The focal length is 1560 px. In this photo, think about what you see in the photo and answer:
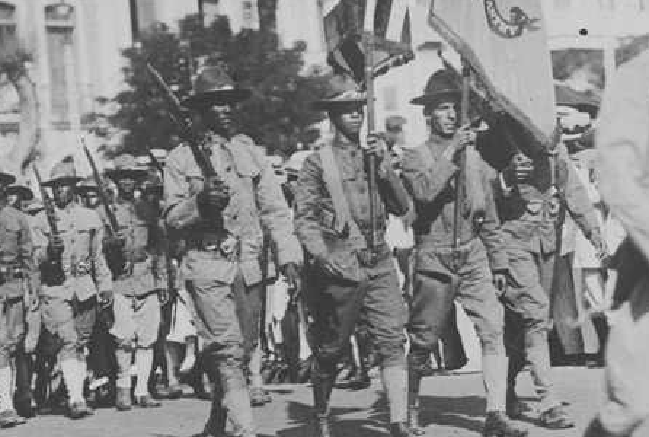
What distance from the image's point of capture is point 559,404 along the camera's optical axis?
9.60m

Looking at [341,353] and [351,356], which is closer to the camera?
[341,353]

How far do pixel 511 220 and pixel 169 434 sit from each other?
2.75m

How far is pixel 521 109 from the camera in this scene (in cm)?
945

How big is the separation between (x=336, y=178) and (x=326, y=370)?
114 cm

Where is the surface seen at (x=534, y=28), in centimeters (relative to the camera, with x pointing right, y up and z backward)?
(132, 119, -972)

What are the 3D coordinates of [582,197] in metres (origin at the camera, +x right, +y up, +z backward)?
(1.78, 0.15, -10.78)

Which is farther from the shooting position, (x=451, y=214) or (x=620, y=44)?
(x=620, y=44)

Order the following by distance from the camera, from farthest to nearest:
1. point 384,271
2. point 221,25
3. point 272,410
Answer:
point 221,25
point 272,410
point 384,271

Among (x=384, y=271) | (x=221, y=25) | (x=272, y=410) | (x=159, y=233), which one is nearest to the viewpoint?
(x=384, y=271)

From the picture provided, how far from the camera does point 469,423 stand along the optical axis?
388 inches

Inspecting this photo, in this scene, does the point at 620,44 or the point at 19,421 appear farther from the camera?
the point at 620,44

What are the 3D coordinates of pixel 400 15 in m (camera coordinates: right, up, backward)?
(0.49, 1.30, -9.91)

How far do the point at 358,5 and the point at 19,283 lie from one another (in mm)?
4564

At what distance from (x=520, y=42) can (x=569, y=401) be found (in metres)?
2.52

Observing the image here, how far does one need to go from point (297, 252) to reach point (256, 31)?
2595 cm

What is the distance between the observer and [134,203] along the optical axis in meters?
13.8

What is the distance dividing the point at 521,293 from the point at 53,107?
26.7 metres

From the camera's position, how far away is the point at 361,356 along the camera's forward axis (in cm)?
1287

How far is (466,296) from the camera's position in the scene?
9458 mm

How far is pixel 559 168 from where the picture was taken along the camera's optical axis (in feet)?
34.8

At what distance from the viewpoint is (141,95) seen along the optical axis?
3400 centimetres

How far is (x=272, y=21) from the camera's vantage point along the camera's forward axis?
38.4 m
